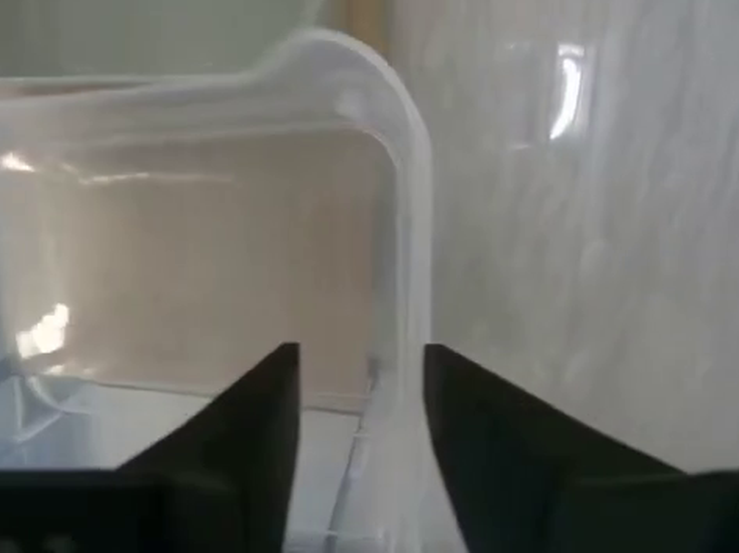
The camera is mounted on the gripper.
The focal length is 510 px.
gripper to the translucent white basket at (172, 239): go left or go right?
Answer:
Left, I think.
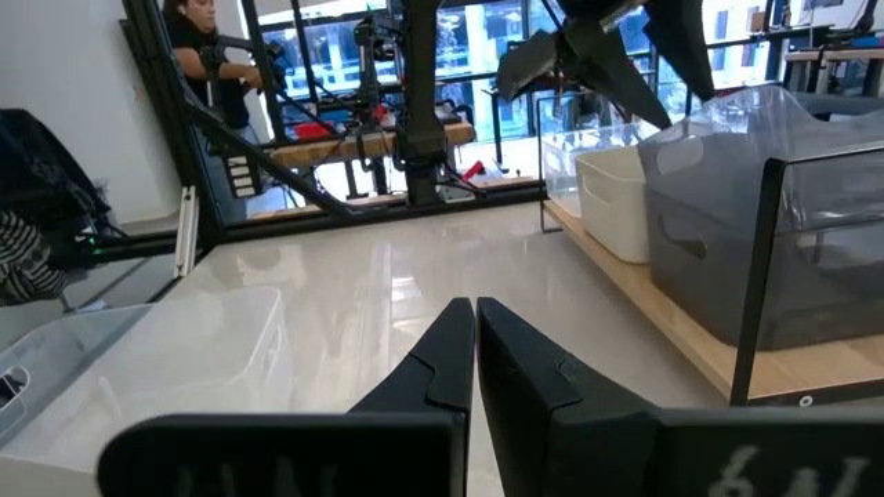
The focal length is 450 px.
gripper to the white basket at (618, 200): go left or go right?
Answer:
Right, I think.
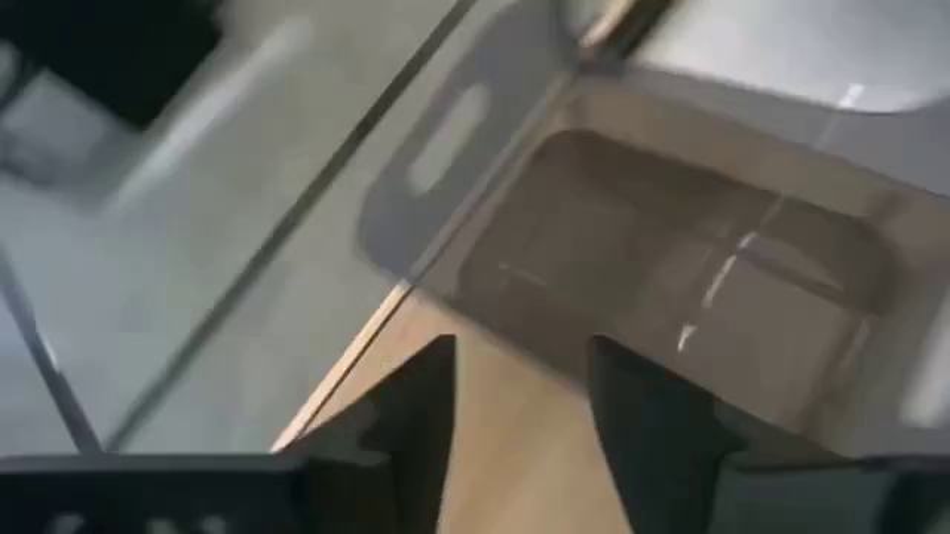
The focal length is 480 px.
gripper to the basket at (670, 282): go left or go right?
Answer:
Right, I think.
